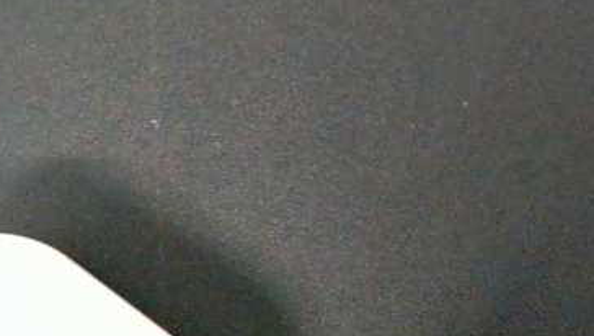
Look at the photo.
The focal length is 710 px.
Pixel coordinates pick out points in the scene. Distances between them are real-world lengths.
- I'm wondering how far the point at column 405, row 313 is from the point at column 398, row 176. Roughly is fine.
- 2 centimeters
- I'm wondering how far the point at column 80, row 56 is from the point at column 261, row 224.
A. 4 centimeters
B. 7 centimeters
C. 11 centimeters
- A.
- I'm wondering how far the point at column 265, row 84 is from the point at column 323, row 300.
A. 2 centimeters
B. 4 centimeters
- B.
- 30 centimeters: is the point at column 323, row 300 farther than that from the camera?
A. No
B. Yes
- A.
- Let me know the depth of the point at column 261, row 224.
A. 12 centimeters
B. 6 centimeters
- A.
